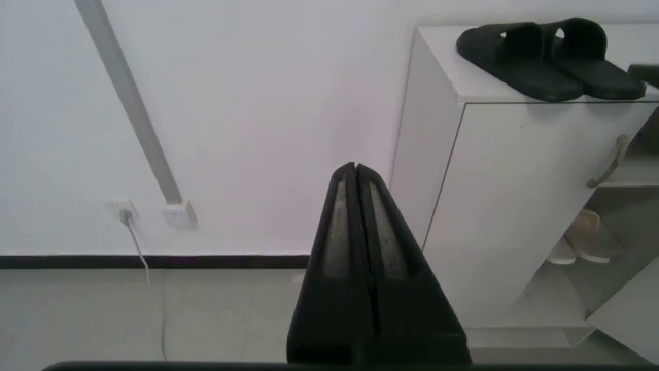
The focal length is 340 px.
**Question:** How far off is the spot at (616, 260) from whoever took this picture?
[a] 33 centimetres
[b] 61 centimetres
[c] 18 centimetres
[d] 10 centimetres
**Answer:** b

**Question:** the depth at the spot at (151, 334)?
[a] 46 centimetres
[b] 77 centimetres
[c] 27 centimetres
[d] 16 centimetres
**Answer:** b

**Question:** Report the depth value at the spot at (269, 283).
[a] 38 centimetres
[b] 84 centimetres
[c] 18 centimetres
[d] 185 centimetres
**Answer:** b

**Question:** Can you tell how much farther the camera is from the spot at (484, 350) than from the spot at (519, 232)?
[a] 55 centimetres
[b] 30 centimetres
**Answer:** b

**Question:** Is it the spot at (441, 179) or the spot at (448, 267) that's closer to the camera?
[a] the spot at (441, 179)
[b] the spot at (448, 267)
**Answer:** a

**Question:** Calculate the distance from the spot at (616, 260) to the spot at (448, 267).
[a] 36 centimetres
[b] 162 centimetres
[c] 17 centimetres
[d] 76 centimetres
**Answer:** a

